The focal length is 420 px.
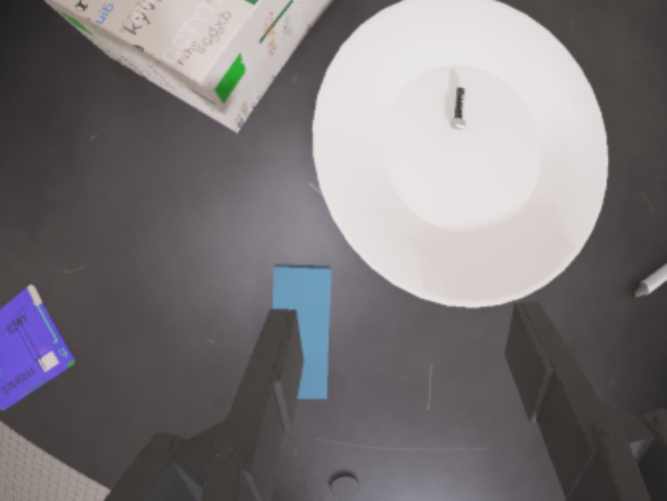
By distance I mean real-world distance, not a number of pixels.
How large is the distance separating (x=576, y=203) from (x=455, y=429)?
0.508ft

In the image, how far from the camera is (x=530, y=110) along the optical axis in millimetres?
220

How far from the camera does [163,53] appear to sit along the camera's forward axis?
4.92 inches

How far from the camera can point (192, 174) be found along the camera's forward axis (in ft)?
0.700

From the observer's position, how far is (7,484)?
0.935 metres

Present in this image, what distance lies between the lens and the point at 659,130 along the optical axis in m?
0.233

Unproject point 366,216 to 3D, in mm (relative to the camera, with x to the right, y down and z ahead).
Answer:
(16, -17, 206)

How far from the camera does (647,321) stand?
24.3cm

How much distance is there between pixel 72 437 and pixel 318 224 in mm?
211

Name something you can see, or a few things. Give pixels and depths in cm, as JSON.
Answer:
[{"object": "bolt", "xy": [458, 110], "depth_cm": 21.1}, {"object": "block", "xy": [313, 319], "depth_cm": 20.9}, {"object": "plate", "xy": [476, 179], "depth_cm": 22.1}, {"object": "card", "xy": [18, 348], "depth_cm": 21.1}]

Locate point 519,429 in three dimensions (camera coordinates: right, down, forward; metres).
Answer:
(0.120, 0.119, 0.241)

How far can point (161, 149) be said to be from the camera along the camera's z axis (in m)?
0.211

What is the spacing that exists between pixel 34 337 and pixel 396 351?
22.1cm

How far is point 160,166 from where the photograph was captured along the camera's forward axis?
0.212 m

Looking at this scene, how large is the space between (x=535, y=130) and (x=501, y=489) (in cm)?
23.9
